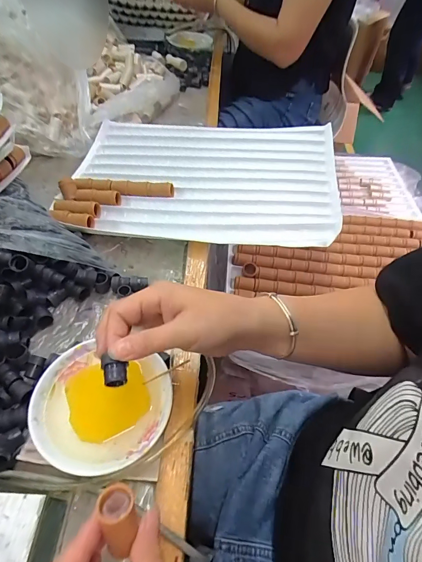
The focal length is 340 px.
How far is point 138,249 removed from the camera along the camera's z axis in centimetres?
51.0

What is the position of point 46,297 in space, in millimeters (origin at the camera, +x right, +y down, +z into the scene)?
(-204, 21, 416)

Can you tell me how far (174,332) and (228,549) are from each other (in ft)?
0.810

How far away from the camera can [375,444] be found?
0.229 metres

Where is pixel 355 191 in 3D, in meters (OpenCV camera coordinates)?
(0.392, -0.243, 0.910)

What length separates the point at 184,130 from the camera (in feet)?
2.144

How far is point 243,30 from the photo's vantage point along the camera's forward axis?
896mm

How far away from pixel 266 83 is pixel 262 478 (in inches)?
38.00

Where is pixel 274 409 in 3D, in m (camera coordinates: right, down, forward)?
(0.081, 0.162, 0.425)

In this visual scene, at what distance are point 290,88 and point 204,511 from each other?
1054 millimetres

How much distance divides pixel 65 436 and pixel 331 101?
4.487ft

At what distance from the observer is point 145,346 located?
25.6 centimetres

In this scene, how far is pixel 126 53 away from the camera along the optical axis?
0.874 meters

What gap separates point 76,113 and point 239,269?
17.83 inches

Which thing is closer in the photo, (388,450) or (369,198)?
(388,450)

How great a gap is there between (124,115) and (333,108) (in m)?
0.943

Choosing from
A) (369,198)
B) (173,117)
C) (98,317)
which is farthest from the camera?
(369,198)

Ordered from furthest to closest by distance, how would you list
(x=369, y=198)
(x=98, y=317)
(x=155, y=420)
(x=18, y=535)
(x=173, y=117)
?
(x=369, y=198) > (x=173, y=117) > (x=98, y=317) > (x=155, y=420) > (x=18, y=535)

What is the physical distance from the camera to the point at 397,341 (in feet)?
1.074

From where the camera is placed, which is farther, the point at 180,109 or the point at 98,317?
the point at 180,109

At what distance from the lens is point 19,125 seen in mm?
598

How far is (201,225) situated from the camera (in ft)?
1.614

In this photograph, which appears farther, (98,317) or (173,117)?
(173,117)
